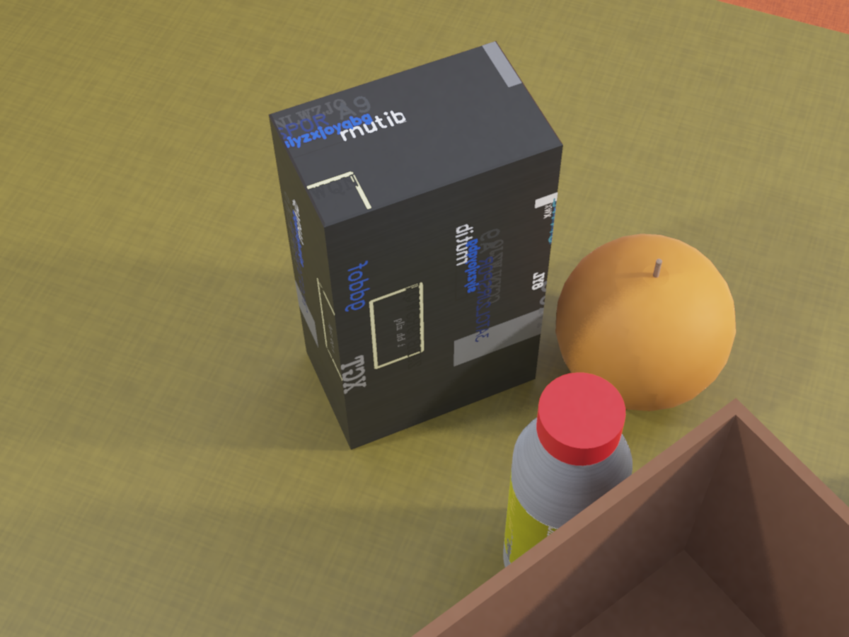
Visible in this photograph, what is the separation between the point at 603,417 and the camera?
0.45 metres

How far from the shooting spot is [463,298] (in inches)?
20.69

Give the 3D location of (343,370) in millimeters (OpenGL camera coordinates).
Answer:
(-33, -21, -531)

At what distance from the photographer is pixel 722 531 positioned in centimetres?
51.8

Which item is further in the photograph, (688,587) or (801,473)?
(688,587)

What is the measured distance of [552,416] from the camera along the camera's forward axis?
1.488 feet

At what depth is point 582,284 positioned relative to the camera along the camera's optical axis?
0.56 meters

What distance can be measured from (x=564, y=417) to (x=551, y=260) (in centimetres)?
20.3

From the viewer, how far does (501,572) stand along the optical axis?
0.43m

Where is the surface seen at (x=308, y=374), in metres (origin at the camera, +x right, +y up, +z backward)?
(-0.054, -0.026, -0.611)

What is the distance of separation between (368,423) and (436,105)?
15.8 cm

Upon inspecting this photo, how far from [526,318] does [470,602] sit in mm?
166

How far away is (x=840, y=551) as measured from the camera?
0.45 m

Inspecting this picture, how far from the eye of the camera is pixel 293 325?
0.63m

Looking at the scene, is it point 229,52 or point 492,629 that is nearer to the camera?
point 492,629

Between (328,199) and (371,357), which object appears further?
(371,357)

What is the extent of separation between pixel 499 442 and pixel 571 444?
0.475 ft
